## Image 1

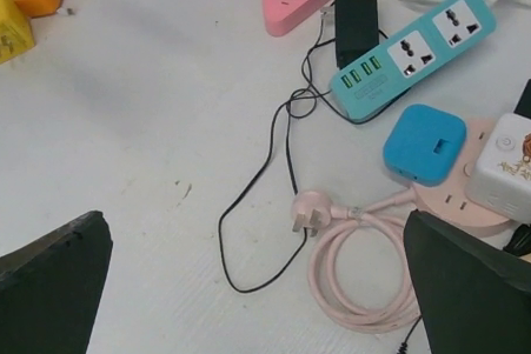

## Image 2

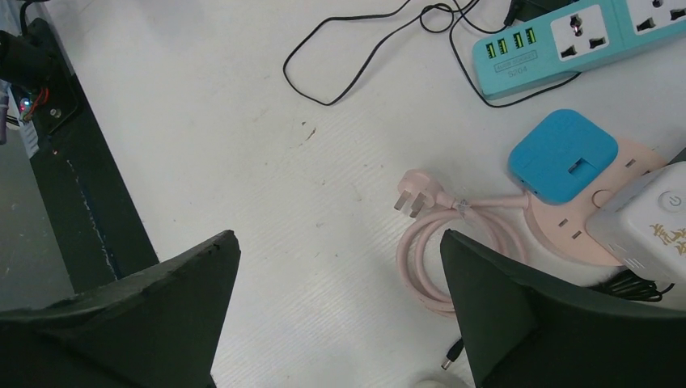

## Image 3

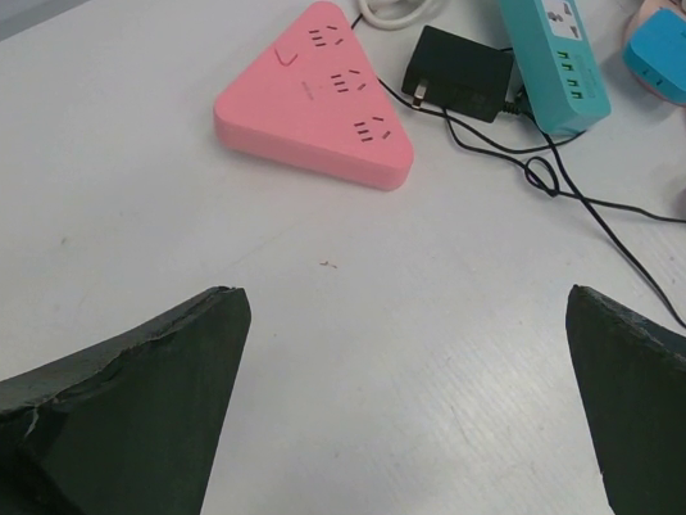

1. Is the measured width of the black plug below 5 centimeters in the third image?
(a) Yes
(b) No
(b) No
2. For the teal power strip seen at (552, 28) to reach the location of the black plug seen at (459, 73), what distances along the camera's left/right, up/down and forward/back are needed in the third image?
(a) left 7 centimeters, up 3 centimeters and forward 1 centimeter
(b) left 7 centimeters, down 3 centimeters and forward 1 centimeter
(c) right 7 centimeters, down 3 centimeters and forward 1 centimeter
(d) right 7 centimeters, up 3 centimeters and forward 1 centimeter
(b) left 7 centimeters, down 3 centimeters and forward 1 centimeter
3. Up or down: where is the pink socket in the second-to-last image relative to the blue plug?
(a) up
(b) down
(b) down
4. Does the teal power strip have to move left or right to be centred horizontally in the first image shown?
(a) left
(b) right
(a) left
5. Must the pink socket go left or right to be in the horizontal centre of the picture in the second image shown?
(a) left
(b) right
(a) left
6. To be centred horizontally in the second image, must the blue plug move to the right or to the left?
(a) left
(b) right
(a) left
